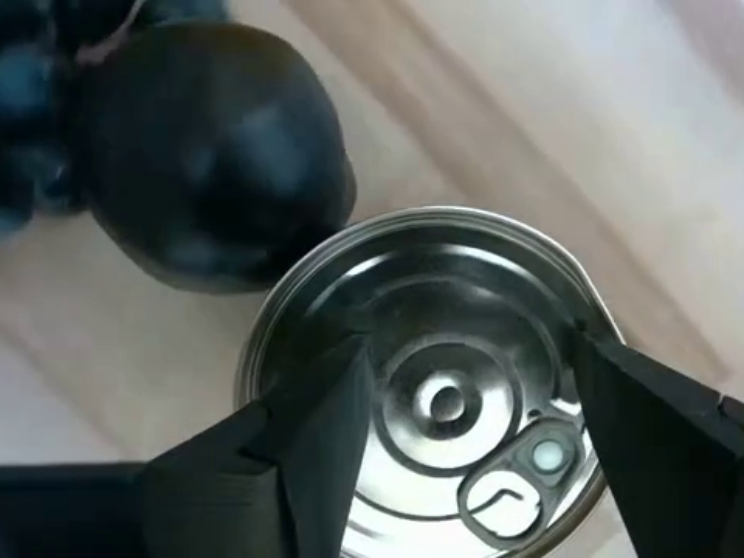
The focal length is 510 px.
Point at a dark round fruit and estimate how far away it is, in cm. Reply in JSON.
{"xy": [214, 175], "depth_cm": 9.1}
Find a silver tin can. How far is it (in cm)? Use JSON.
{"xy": [482, 482], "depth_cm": 10.9}
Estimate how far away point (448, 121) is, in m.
0.144
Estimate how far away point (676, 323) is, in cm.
15.6
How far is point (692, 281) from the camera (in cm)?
15.5
